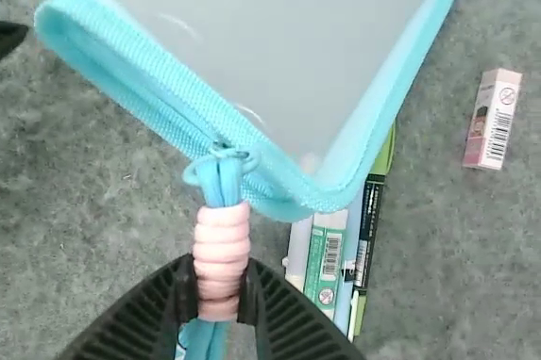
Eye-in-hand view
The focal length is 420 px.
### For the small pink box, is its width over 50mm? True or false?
False.

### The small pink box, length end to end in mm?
64mm.

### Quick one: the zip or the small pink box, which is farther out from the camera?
The small pink box.

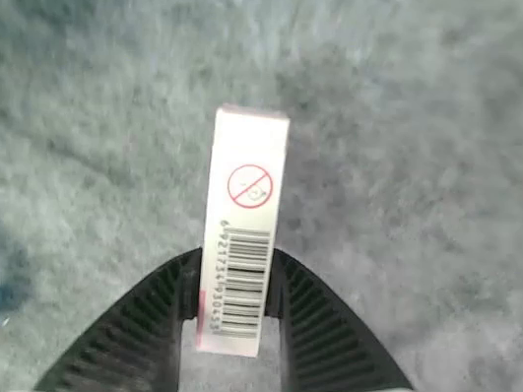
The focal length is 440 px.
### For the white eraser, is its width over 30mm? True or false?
False.

